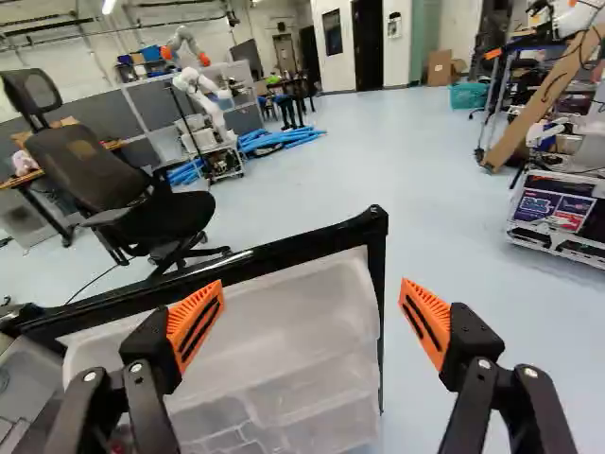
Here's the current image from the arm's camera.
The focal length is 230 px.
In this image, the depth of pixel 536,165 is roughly 102.4 centimetres.
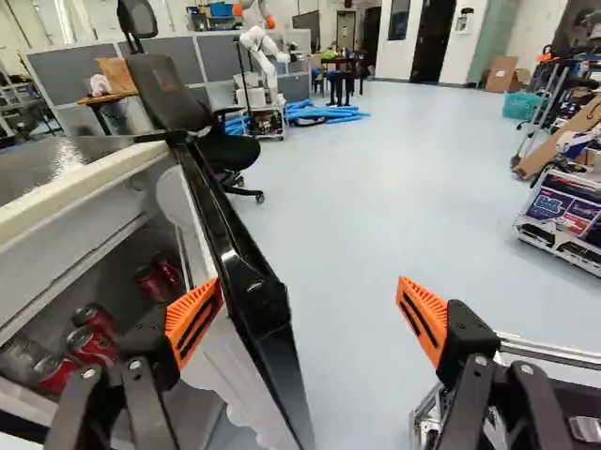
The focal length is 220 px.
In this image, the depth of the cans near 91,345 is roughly 44.3 centimetres.
